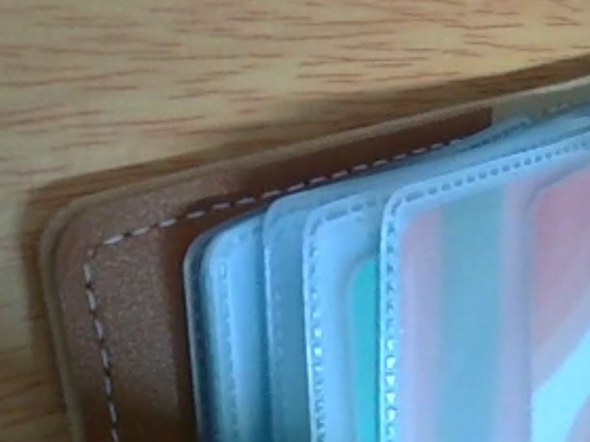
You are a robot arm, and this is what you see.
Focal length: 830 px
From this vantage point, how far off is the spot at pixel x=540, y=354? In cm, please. approx. 10.6 cm
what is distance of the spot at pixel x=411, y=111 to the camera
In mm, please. approx. 100 mm
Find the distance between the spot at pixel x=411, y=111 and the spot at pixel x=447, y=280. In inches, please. approx. 0.9 in
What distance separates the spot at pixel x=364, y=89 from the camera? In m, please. approx. 0.094 m
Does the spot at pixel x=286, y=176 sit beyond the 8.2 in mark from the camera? no
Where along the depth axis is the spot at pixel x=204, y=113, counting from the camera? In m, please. approx. 0.081 m
